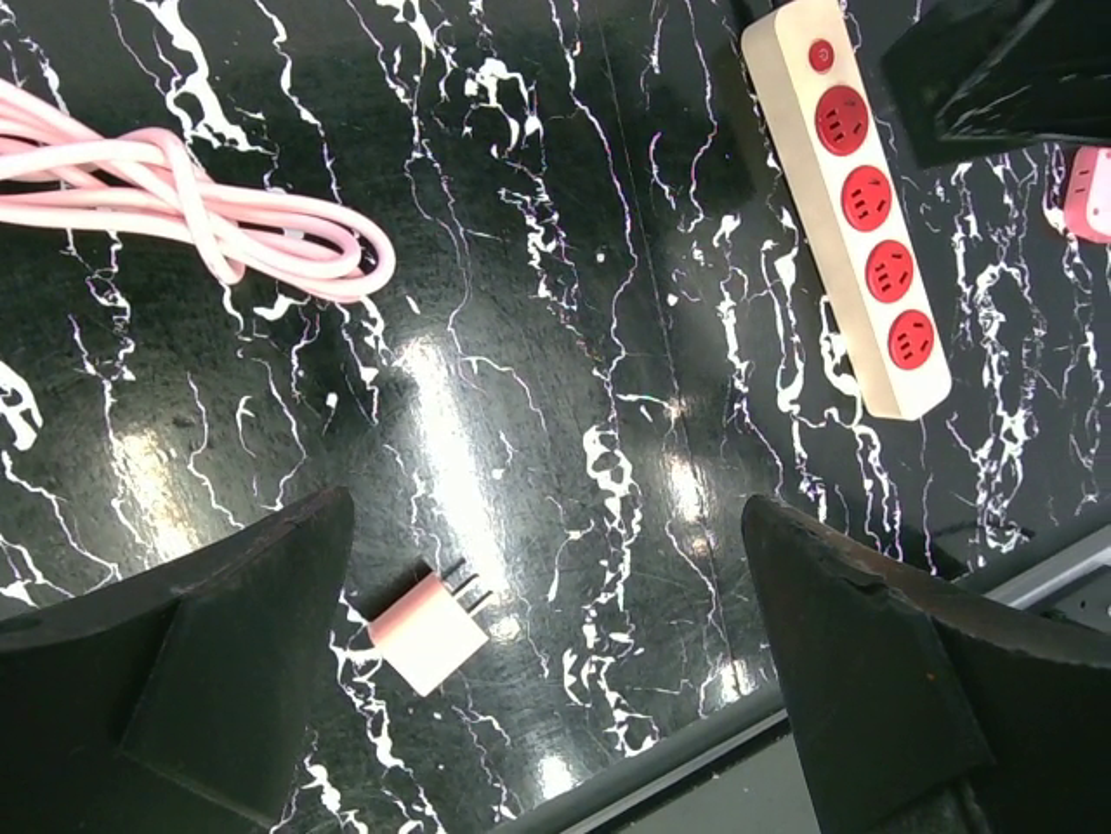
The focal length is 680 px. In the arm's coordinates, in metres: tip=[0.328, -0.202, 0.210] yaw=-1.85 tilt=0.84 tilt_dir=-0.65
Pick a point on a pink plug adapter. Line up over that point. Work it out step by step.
Pink plug adapter: pixel (426, 635)
Going straight down, the gripper lands at: (400, 425)
Offset right in the picture ≈ 0.007 m
Offset up in the picture ≈ -0.098 m
Picture right, in the arm's axes = (cos(yaw), sin(yaw)) = (cos(-1.85), sin(-1.85)) = (-0.276, -0.961)
Picture up, in the arm's axes = (-sin(yaw), cos(yaw)) = (0.961, -0.276)
Move = offset right × picture right + offset up × picture up = 0.007 × (-0.276, -0.961) + (-0.098) × (0.961, -0.276) = (-0.096, 0.020) m
New position = tip + move = (0.328, -0.202) + (-0.096, 0.020) = (0.232, -0.182) m
Distance to move = √((-0.096)² + 0.020²) = 0.098 m
Lined up already (within 0.02 m)? 0.098 ≥ 0.02, so no
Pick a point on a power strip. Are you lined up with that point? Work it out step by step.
Power strip: pixel (801, 59)
Going straight down, the gripper lands at: (400, 425)
Offset right in the picture ≈ 0.203 m
Offset up in the picture ≈ 0.191 m
Picture right, in the arm's axes = (cos(yaw), sin(yaw)) = (cos(-1.85), sin(-1.85)) = (-0.276, -0.961)
Picture up, in the arm's axes = (-sin(yaw), cos(yaw)) = (0.961, -0.276)
Move = offset right × picture right + offset up × picture up = 0.203 × (-0.276, -0.961) + 0.191 × (0.961, -0.276) = (0.128, -0.248) m
New position = tip + move = (0.328, -0.202) + (0.128, -0.248) = (0.456, -0.450) m
Distance to move = √(0.128² + (-0.248)²) = 0.279 m
Lined up (within 0.02 m)? 0.279 ≥ 0.02, so no
